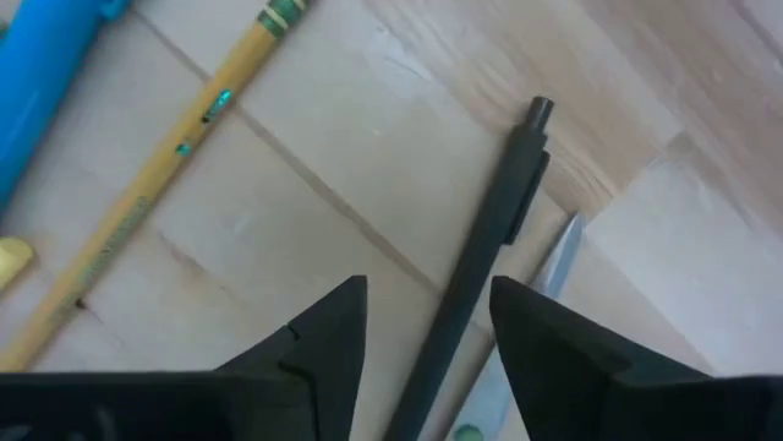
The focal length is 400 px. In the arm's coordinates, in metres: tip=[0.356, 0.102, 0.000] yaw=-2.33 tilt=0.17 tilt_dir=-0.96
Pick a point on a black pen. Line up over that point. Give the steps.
Black pen: at (481, 250)
Spot straight below the gripper: (422, 271)
Error right in the image ≈ 0.018 m
Error up in the image ≈ 0.007 m
Image right, in the arm's axes = (cos(yaw), sin(yaw)) = (cos(-2.33), sin(-2.33)) = (-0.688, -0.725)
Image up, in the arm's axes = (-sin(yaw), cos(yaw)) = (0.725, -0.688)
Move = error right · image right + error up · image up = 0.018 · (-0.688, -0.725) + 0.007 · (0.725, -0.688) = (-0.007, -0.018) m
Target = tip + move = (0.356, 0.102) + (-0.007, -0.018) = (0.349, 0.084) m
Length of the move = √((-0.007)² + (-0.018)²) = 0.019 m
Lined up already (within 0.02 m)? 0.019 < 0.02, so yes
